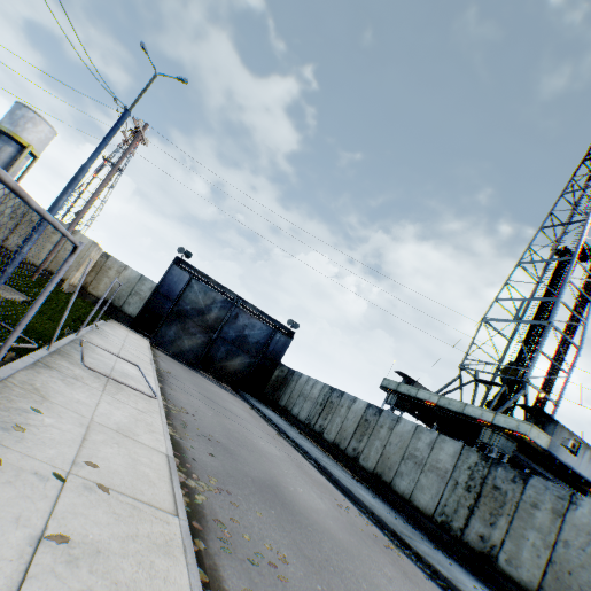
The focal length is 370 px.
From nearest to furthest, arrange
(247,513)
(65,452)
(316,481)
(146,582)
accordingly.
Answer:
(146,582), (65,452), (247,513), (316,481)

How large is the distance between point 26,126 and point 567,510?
46808 mm

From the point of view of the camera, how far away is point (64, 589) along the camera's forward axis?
238 cm

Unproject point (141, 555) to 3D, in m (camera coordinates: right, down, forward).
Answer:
(-1.39, 2.35, 3.17)

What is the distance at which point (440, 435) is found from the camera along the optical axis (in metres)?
15.0

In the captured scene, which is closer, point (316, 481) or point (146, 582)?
point (146, 582)

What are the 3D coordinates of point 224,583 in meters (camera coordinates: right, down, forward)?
(-0.78, 3.13, 3.86)

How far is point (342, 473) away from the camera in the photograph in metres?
15.8

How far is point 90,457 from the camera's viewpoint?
4332 millimetres

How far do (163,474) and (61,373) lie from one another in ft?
10.8

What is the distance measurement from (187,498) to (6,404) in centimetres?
277

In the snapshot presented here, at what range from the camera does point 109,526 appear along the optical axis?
3303 mm

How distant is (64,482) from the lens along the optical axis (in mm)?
3407

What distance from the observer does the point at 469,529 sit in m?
12.1

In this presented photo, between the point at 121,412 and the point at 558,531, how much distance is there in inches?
466

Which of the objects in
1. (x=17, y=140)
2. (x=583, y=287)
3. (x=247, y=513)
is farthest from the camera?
(x=17, y=140)

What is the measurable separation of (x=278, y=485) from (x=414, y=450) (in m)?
8.77

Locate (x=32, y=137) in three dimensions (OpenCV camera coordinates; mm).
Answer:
(-25843, -15401, 34971)

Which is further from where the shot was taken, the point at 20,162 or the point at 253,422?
the point at 20,162

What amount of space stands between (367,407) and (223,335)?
12.8 meters

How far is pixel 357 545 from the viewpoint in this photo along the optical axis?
7.90 m

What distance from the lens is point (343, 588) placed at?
5.48 m

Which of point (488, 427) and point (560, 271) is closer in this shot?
point (488, 427)
